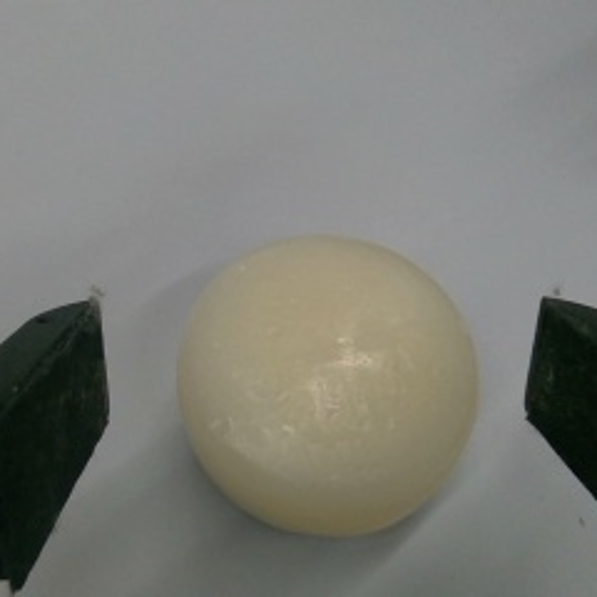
> What depth would a depth sensor at the camera report for the cream-coloured ball at <327, 384>? (in cm) Roughly is fine.
The depth is 11 cm.
> I'm about to grab the cream-coloured ball at <327, 384>. How wide is it? (in cm) Roughly is fine.
Probably around 6 cm.
